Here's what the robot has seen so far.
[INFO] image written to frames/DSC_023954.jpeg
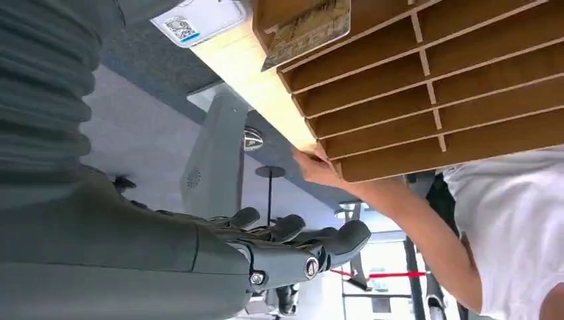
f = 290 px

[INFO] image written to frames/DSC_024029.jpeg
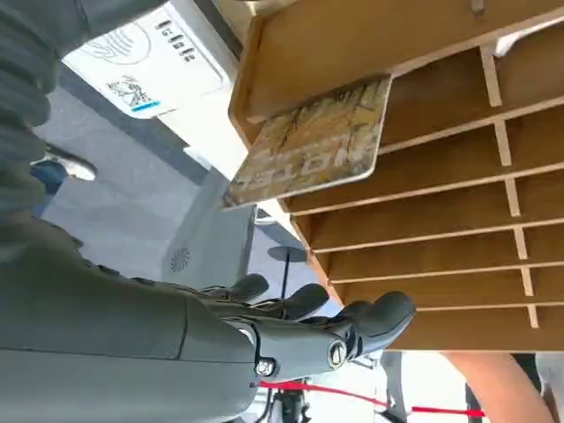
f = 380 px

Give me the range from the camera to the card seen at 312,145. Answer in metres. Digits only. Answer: 0.126
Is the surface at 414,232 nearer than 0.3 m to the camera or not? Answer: Yes.
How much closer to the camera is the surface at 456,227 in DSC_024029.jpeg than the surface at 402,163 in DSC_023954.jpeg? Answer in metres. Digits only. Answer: 0.106
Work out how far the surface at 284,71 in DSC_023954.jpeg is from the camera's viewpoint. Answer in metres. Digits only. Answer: 0.229
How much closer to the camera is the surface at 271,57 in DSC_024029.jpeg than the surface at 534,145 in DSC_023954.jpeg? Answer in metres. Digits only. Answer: 0.044
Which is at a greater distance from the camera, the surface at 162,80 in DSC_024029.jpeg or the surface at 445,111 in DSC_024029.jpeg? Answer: surface at 162,80 in DSC_024029.jpeg
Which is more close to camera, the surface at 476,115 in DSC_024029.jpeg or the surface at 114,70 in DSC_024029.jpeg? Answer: surface at 476,115 in DSC_024029.jpeg
